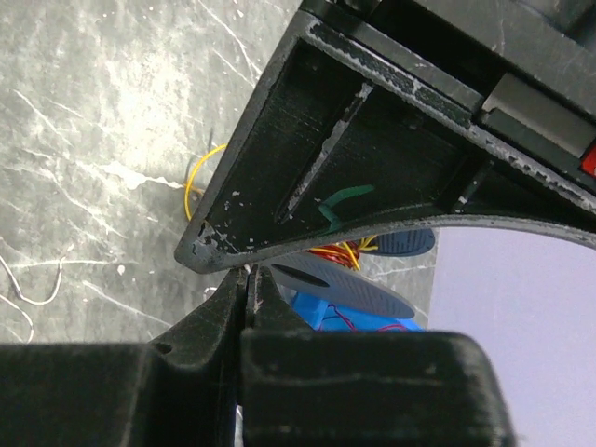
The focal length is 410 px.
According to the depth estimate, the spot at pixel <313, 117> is 10.9 centimeters from the camera.
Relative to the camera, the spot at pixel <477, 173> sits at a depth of 10.9 centimeters.
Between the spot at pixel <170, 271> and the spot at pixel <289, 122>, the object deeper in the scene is the spot at pixel <170, 271>.
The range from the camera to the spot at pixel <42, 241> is 29.8 centimeters.
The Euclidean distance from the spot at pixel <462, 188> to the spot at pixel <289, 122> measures 5.0 centimeters.
